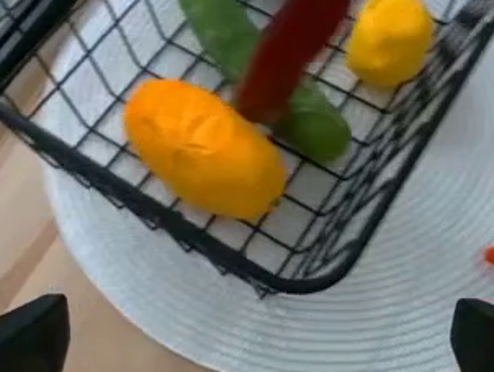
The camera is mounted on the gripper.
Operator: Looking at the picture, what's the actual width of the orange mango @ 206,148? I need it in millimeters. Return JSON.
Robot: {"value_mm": 57}
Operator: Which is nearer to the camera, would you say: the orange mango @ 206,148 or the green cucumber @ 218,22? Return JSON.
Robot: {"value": "orange mango"}
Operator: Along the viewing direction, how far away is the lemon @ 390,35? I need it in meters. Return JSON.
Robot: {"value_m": 0.313}
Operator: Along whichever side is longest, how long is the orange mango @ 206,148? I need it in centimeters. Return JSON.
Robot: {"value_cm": 10.0}
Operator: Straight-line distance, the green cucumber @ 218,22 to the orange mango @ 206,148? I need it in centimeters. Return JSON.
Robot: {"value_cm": 10.2}
